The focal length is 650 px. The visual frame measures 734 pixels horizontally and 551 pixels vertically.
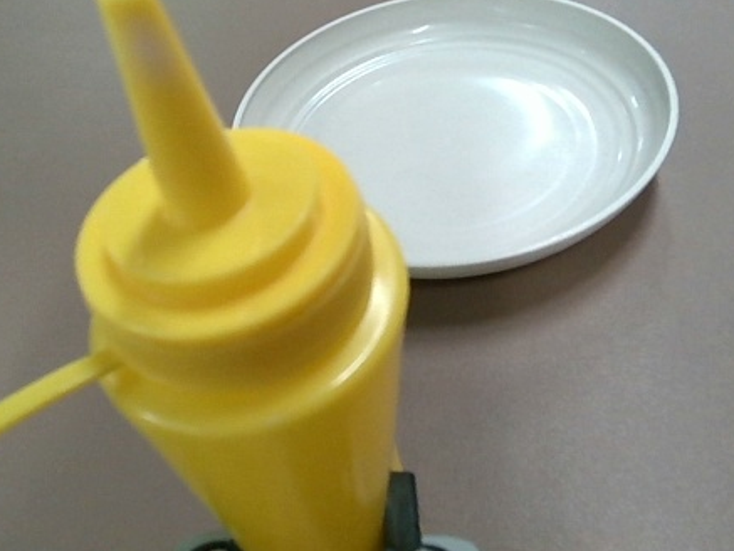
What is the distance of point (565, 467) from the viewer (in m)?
0.205

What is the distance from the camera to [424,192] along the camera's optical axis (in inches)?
11.30

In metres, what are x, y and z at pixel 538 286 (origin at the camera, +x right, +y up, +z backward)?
(0.066, -0.004, -0.250)

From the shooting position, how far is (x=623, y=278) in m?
0.247

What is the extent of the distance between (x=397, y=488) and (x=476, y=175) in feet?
0.573

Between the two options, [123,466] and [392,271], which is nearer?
[392,271]

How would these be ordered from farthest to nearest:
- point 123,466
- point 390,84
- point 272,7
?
point 272,7, point 390,84, point 123,466

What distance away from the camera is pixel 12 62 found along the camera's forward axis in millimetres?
436

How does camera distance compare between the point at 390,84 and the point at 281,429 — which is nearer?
the point at 281,429

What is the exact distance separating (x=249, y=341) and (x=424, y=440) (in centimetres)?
16.5

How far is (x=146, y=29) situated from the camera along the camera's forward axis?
0.182 feet

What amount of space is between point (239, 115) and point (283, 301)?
0.851 ft

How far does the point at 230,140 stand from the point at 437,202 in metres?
0.220

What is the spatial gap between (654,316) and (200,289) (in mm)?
210

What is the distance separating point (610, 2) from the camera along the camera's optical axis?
14.51 inches

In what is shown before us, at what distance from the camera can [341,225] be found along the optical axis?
67mm

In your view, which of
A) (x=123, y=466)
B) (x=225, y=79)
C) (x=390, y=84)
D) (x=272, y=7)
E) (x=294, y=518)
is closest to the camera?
(x=294, y=518)

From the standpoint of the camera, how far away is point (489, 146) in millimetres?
299

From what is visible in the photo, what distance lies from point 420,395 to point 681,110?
19.1 centimetres

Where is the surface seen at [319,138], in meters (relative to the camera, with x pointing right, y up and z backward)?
(-0.023, 0.067, -0.320)

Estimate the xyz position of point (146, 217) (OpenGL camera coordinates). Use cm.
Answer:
(-2.3, 0.6, -6.8)

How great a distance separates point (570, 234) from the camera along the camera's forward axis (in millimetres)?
227
